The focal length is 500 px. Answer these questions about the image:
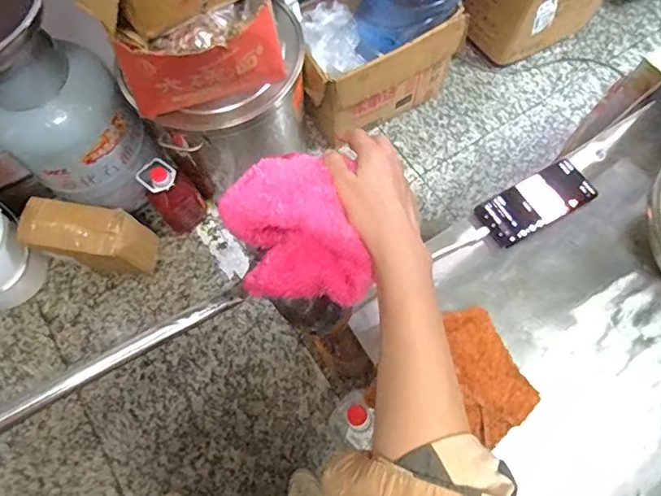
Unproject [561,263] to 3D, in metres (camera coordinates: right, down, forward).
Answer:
(0.310, 0.021, 0.672)

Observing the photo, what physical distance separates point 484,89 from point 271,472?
54.53 inches

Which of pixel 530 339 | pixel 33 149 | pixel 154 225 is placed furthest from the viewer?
pixel 154 225

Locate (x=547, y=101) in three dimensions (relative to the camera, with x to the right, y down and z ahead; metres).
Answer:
(0.738, -0.499, 1.700)

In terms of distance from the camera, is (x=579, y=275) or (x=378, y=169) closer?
(x=378, y=169)

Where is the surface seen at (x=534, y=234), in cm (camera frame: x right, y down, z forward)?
(28.0, -1.8, 68.6)

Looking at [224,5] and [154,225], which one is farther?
[154,225]

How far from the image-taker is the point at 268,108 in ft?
4.015

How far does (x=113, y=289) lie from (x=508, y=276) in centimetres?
119.7

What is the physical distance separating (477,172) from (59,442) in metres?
1.449

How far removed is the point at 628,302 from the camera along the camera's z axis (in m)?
0.656

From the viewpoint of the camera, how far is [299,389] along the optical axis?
136.7 cm

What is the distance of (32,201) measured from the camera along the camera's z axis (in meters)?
1.276

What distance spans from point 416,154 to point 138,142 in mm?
851

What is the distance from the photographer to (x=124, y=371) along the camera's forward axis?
139.6 cm

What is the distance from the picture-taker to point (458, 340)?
0.618 metres

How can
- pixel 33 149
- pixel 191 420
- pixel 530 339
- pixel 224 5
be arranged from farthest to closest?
pixel 191 420
pixel 33 149
pixel 224 5
pixel 530 339

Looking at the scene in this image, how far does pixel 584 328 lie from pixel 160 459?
1.117 meters

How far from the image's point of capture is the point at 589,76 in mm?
1749

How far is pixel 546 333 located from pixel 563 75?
4.652ft

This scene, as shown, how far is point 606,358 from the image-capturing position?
634 mm

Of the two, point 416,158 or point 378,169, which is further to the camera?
point 416,158

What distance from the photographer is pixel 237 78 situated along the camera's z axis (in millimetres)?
1119
